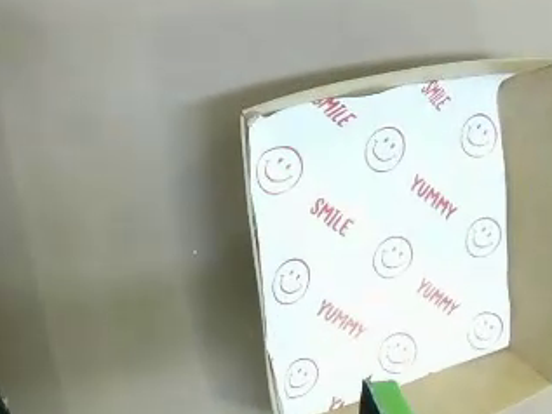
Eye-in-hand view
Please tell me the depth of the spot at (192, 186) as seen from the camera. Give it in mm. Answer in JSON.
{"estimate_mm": 218}
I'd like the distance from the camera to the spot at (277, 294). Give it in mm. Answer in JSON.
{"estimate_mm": 237}
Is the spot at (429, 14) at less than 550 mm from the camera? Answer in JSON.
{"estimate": true}
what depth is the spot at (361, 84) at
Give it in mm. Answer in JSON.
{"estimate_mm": 207}
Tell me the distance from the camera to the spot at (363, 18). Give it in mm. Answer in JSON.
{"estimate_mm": 225}
